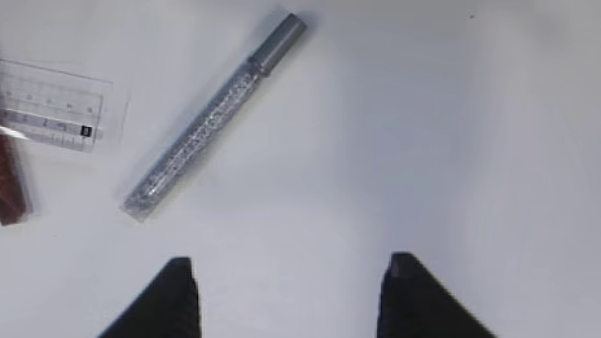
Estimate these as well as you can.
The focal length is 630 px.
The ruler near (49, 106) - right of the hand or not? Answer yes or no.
no

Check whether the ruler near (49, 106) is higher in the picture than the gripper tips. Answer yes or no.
yes

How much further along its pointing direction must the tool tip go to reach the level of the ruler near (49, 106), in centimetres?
20.5 cm

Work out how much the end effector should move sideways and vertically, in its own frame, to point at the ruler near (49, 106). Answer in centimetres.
left 11.7 cm and down 4.6 cm

